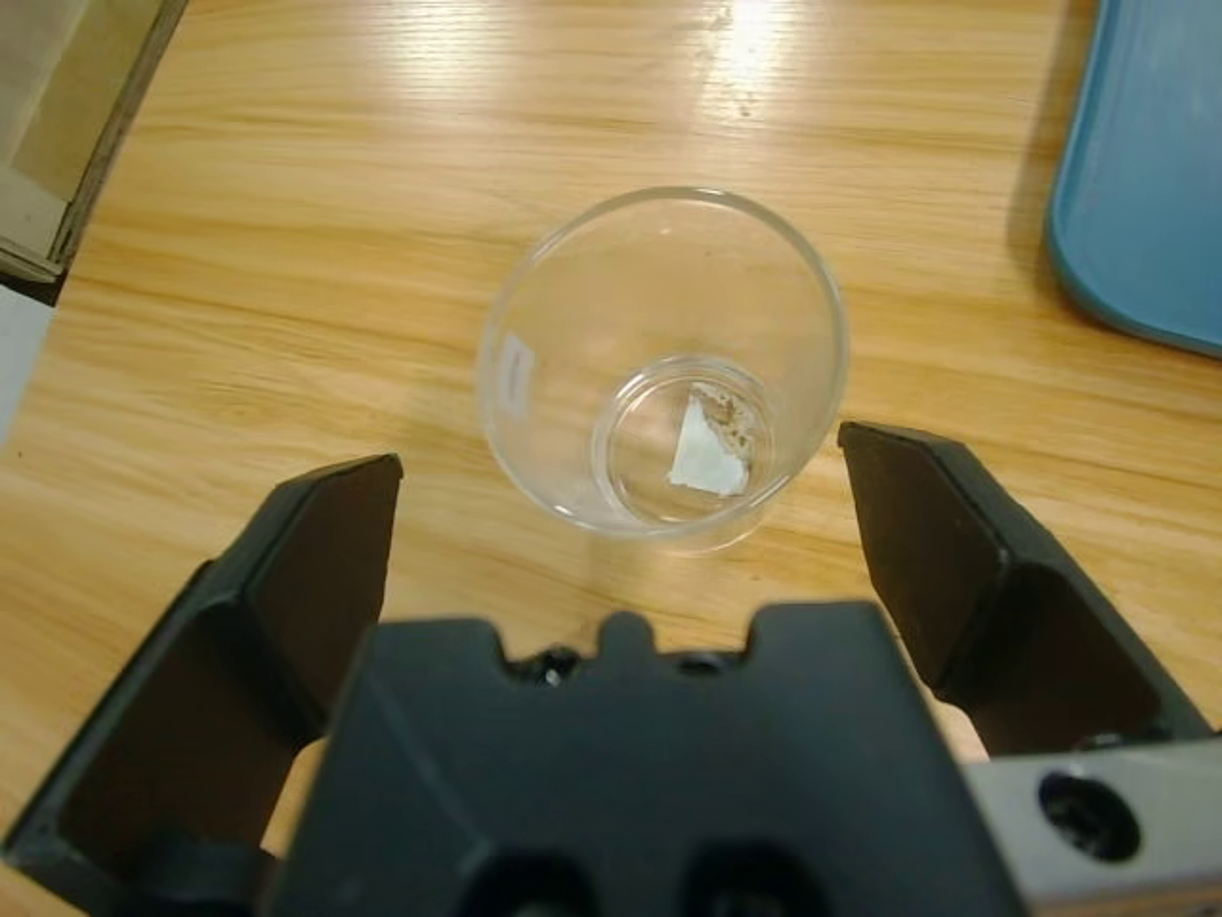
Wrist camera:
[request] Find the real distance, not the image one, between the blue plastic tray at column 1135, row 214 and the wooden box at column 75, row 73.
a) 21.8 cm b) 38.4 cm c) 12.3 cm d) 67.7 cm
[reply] d) 67.7 cm
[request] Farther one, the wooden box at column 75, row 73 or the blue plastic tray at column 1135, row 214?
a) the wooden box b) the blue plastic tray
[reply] a) the wooden box
